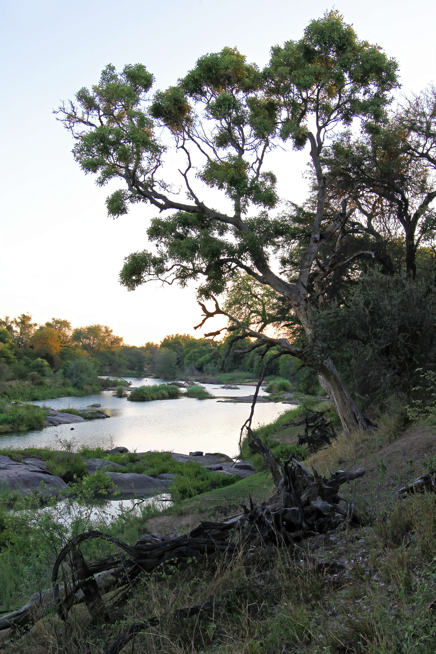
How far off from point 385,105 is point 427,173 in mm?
2794

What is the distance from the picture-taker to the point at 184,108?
45.3 feet

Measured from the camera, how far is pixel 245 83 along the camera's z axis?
1333 centimetres

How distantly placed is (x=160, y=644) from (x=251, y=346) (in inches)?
386

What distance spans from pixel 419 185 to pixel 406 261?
291 cm

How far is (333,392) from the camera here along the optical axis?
11.9m

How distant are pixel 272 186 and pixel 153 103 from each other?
4.89 metres

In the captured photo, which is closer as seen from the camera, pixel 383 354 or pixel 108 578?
pixel 108 578

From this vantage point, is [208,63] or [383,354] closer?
[383,354]

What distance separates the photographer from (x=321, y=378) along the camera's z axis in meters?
12.5

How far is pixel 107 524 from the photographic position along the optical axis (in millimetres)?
7277

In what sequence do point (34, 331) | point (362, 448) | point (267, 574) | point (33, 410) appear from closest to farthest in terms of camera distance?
point (267, 574), point (362, 448), point (33, 410), point (34, 331)

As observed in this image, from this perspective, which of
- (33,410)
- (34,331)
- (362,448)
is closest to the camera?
(362,448)

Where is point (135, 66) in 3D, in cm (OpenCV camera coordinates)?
(-259, -822, 1311)

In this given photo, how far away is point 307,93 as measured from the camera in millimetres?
12969

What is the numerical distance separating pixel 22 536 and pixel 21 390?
39322 mm

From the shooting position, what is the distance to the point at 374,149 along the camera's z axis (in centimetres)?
1420

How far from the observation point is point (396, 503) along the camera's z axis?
439 cm

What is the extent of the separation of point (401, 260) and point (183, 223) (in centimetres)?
767

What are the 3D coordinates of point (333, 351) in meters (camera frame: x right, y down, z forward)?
(3.08, 0.64, 11.04)

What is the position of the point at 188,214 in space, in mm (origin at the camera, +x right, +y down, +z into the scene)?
(-938, -3598, 13336)

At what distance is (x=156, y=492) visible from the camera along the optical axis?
13.6 m

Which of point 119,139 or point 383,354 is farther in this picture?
point 119,139
